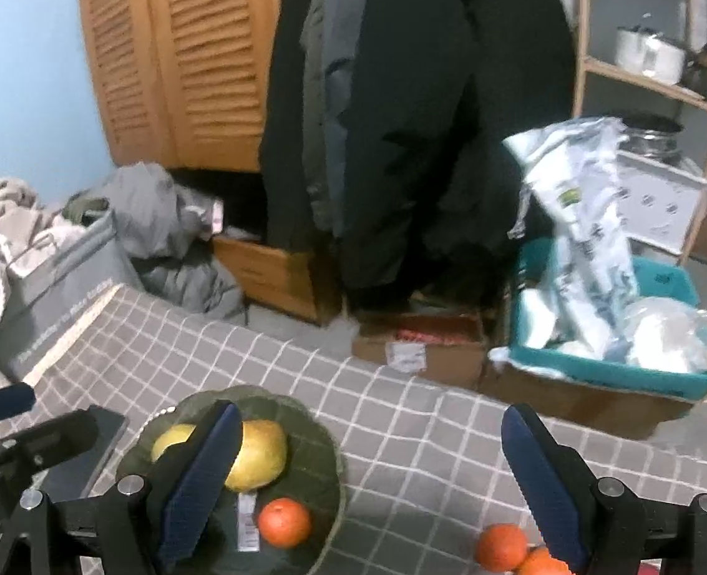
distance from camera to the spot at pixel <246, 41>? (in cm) 60.6cm or so.
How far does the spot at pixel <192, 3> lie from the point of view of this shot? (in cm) Looks like 59.0cm.
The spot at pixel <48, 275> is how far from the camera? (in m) Estimated at 0.483m.
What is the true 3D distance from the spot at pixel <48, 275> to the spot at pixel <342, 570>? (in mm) Roughly 595mm.
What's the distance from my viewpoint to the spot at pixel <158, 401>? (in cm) Estimated at 43.6cm.
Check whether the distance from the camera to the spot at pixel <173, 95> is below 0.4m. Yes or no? no
